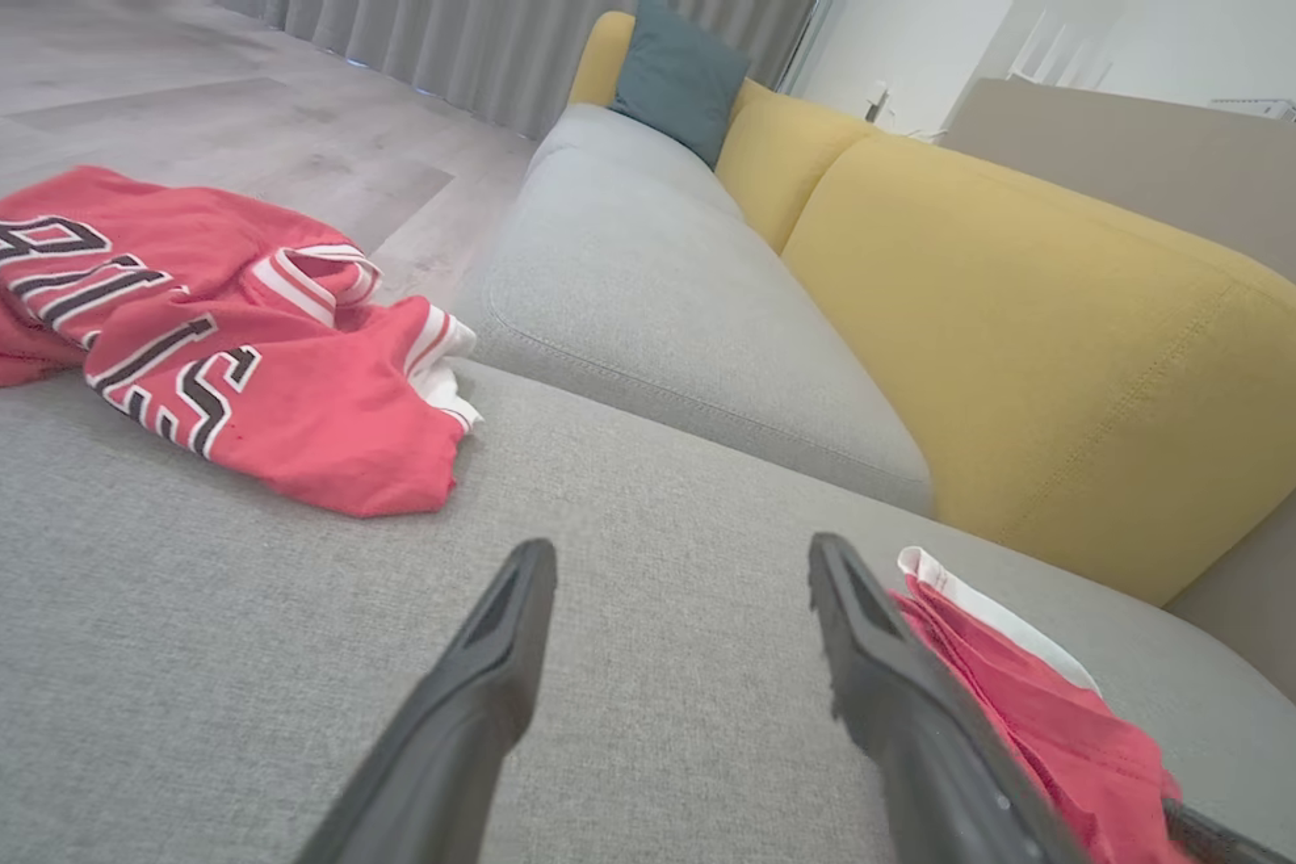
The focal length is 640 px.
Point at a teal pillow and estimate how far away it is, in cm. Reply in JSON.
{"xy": [682, 74], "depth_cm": 239.6}
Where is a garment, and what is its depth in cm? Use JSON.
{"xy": [191, 290], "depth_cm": 25.6}
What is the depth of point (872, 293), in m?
1.101
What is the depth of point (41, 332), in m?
0.239
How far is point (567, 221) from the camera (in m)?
0.855
